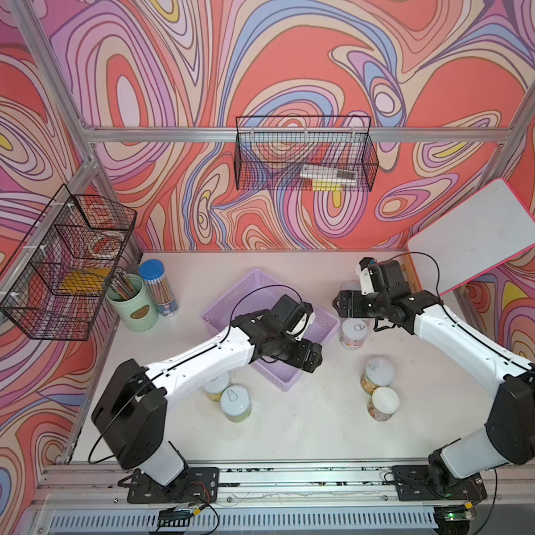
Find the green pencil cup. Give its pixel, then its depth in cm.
(128, 296), 93.9 cm
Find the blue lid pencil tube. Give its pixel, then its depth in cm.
(153, 272), 90.6 cm
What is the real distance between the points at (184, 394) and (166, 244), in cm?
86.9
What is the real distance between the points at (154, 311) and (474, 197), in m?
1.066
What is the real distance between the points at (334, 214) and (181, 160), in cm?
53.2
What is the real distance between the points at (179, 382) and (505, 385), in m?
0.449
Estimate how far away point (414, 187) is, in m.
1.052
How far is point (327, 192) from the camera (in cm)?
108.5
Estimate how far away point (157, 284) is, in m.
0.922
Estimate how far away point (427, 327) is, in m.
0.578
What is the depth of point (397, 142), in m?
0.957
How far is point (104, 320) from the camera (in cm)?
104.7
